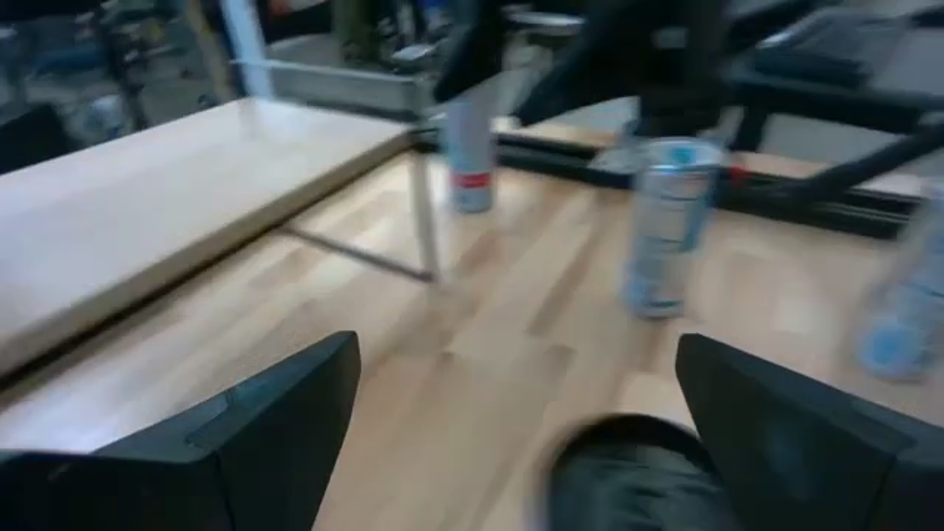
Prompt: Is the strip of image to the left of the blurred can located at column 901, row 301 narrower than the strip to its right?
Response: No.

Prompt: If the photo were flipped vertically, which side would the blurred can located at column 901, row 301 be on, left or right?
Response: Right.

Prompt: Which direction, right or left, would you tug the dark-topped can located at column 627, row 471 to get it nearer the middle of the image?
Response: Left.

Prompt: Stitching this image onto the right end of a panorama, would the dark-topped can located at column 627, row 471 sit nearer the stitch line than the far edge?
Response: No.

